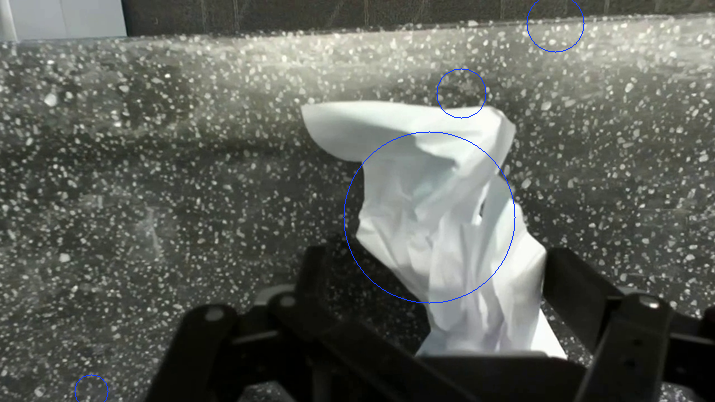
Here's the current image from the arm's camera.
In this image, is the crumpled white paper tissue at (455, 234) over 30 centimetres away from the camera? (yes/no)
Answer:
No
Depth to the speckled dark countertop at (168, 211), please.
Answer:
18.6 centimetres
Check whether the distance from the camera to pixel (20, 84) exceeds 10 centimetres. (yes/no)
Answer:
Yes
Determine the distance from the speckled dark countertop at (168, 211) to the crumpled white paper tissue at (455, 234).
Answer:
12.7 centimetres
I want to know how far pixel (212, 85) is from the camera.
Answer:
17.0 centimetres
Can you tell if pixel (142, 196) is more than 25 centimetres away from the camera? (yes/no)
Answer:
No
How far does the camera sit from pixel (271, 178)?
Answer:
17.9 centimetres
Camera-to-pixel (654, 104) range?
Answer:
16.1 centimetres
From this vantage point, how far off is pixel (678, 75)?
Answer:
15.8 centimetres
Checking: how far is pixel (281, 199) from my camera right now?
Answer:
18.1 centimetres
